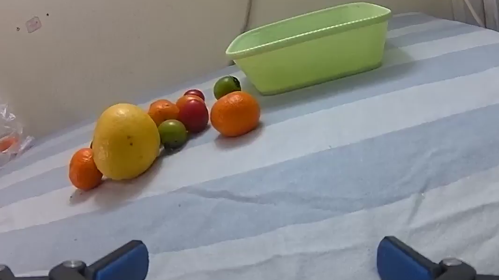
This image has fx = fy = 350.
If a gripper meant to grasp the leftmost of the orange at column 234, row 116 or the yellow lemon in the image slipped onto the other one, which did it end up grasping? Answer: the orange
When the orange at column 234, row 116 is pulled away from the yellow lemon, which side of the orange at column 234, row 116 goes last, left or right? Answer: left
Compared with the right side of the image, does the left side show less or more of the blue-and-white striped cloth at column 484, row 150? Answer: less
